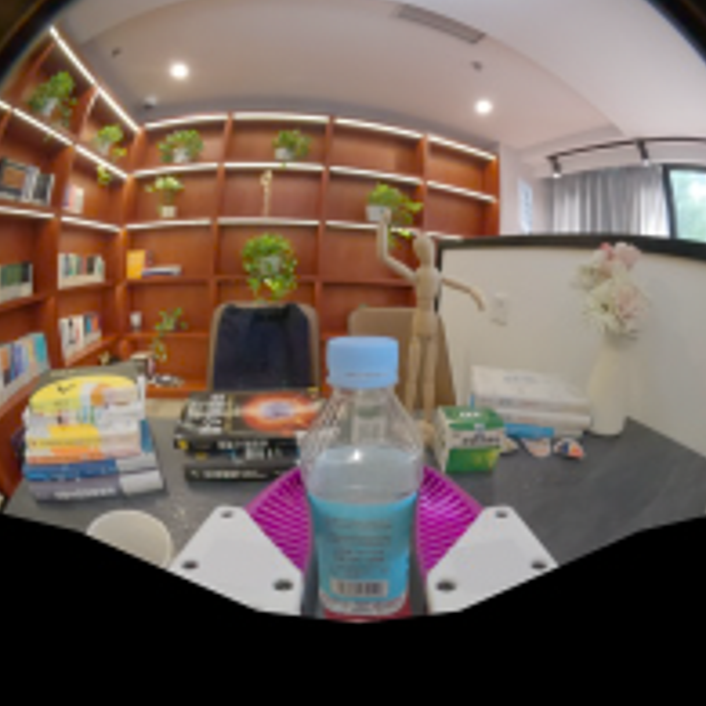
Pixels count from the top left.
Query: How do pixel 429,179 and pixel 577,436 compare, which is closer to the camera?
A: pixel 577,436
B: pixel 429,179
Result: A
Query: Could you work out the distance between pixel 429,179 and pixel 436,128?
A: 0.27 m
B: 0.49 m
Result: B
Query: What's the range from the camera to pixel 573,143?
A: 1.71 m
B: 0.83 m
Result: A
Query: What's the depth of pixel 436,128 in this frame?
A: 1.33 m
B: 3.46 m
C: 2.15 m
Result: C
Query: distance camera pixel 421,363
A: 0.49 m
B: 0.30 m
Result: A
